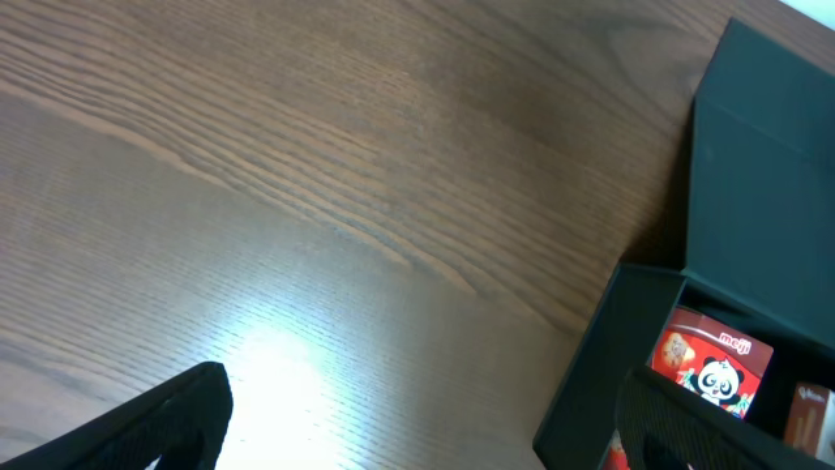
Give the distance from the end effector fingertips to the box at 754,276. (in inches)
13.0 inches
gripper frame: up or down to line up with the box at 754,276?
down
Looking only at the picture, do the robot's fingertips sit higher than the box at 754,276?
no
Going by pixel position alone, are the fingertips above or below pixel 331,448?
above
